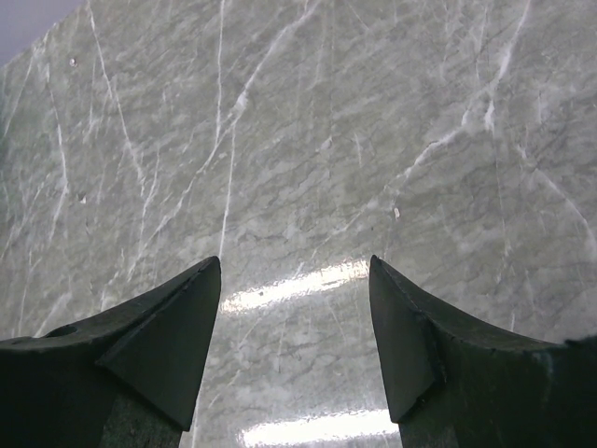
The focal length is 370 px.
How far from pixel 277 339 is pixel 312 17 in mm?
284

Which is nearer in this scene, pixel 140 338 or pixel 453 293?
pixel 140 338

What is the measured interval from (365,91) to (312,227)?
119 mm

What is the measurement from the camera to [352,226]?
0.931 ft

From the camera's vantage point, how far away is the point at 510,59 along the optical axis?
9.99 inches

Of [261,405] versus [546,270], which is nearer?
[546,270]

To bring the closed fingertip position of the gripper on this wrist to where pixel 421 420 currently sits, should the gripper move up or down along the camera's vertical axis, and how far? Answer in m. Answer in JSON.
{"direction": "down", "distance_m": 0.027}

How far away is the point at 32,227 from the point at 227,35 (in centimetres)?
34.7

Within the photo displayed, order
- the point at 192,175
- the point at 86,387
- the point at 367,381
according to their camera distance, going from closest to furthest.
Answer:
the point at 86,387 < the point at 367,381 < the point at 192,175

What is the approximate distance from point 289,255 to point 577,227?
198 millimetres

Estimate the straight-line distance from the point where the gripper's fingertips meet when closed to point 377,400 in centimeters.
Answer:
16.0

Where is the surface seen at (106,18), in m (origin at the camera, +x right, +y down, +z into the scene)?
(-0.256, -0.263, 0.468)

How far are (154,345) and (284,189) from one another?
23.5cm

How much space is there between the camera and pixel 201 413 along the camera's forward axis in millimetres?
314

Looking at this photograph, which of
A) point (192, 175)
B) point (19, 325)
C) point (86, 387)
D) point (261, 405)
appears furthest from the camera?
point (19, 325)

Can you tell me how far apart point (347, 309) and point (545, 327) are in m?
0.127

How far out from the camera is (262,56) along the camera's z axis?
13.71 inches

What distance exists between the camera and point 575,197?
225 millimetres

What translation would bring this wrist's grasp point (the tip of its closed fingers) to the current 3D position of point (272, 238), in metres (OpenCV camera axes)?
(-0.022, -0.005, 0.162)

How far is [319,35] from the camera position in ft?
1.065

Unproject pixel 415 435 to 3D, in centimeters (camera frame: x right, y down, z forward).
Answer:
(2.7, 5.2, 8.9)

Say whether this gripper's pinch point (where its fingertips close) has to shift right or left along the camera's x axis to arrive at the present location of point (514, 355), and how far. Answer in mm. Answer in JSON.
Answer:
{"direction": "right", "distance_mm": 31}

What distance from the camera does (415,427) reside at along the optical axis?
88 millimetres

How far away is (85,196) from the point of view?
428 mm

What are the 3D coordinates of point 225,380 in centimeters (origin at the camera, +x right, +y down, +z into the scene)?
(-6.8, 13.4, 30.9)

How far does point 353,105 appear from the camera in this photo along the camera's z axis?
30.0 cm

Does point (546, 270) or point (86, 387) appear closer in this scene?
point (86, 387)
